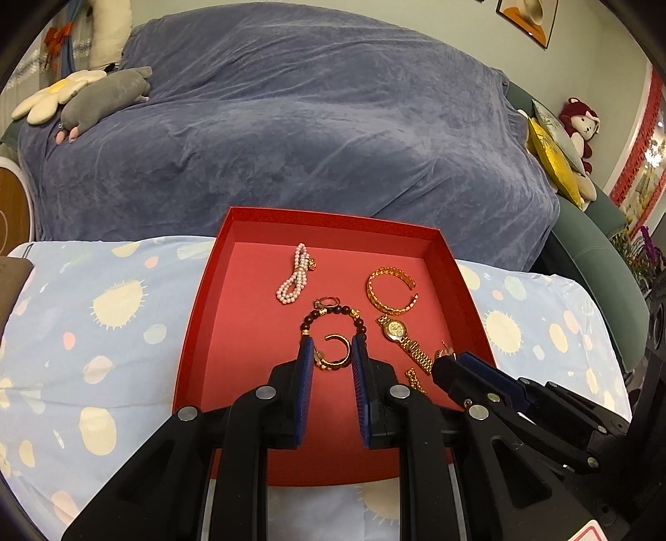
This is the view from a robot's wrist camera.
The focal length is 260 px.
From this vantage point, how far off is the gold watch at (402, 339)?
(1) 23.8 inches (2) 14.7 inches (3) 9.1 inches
3

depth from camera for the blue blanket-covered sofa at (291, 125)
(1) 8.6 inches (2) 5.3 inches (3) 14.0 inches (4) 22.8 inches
4

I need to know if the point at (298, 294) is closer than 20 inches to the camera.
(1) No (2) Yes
2

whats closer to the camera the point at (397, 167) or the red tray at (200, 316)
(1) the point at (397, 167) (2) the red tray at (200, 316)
2

